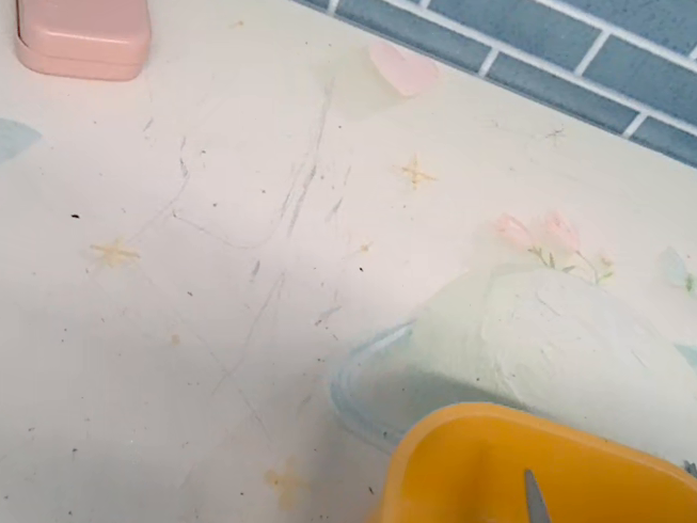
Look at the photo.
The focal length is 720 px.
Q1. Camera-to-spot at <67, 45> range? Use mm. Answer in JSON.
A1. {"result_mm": 387}

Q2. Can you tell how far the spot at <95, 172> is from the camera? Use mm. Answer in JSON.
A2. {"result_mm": 369}

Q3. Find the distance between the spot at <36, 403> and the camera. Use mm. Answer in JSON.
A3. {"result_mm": 288}

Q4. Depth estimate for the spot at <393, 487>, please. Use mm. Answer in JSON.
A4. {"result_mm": 250}

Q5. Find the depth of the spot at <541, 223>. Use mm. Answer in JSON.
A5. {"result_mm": 468}

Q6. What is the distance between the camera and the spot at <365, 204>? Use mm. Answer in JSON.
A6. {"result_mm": 424}

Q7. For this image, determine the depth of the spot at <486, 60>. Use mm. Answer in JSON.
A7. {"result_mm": 567}

